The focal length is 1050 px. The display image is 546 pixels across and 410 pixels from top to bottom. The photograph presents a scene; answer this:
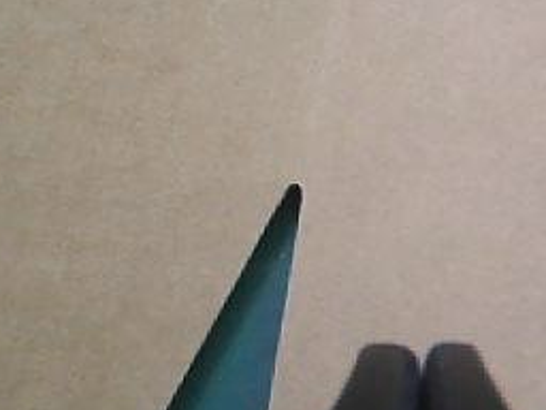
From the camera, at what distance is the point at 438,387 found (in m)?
0.105

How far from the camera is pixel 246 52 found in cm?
21.8

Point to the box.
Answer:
(50, 1)

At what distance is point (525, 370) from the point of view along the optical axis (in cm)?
19.0

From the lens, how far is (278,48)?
0.713 ft

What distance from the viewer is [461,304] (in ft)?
0.644

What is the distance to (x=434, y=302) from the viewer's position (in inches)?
7.76

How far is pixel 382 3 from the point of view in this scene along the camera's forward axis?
0.718 ft

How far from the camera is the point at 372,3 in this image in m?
0.219
